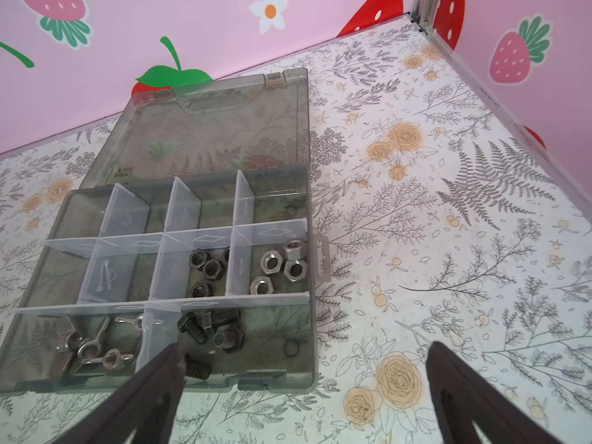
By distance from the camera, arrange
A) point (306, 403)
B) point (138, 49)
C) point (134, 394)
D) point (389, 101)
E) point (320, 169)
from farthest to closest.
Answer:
point (138, 49), point (389, 101), point (320, 169), point (306, 403), point (134, 394)

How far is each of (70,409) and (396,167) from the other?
435mm

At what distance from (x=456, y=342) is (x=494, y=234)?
116 mm

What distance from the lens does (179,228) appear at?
0.933 feet

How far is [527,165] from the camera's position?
0.283 metres

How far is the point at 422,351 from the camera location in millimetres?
230

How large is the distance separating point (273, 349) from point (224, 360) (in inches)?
2.01

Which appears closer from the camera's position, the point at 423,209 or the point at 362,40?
the point at 423,209

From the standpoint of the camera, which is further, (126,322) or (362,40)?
(362,40)

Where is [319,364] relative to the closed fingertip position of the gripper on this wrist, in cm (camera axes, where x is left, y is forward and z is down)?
(-1.9, 14.5, 7.8)

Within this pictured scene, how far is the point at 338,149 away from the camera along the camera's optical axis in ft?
1.104

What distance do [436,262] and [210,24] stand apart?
45.4cm

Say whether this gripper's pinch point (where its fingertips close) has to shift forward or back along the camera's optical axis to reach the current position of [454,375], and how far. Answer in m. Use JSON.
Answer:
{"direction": "back", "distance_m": 0.019}

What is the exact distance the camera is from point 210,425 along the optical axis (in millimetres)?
238

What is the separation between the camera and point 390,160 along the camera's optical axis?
0.316m

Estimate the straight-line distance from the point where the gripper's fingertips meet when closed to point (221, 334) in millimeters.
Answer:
159

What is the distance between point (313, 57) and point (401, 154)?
23.4 centimetres

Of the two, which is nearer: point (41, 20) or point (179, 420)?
point (179, 420)

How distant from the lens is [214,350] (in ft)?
0.853

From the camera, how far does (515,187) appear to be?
10.81 inches

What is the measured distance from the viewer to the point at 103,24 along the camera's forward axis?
1.192 feet

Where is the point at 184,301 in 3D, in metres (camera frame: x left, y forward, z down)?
(0.099, 0.227, 0.066)

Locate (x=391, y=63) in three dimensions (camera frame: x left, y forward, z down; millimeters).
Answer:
(-152, 385, -234)

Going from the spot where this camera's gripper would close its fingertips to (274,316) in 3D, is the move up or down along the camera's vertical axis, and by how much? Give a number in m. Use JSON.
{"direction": "down", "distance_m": 0.043}

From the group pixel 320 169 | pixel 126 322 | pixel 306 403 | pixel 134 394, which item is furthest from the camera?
pixel 320 169

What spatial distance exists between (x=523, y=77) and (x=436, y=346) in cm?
42.0

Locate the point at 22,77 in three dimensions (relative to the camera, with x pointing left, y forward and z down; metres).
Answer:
(0.416, 0.393, -0.206)
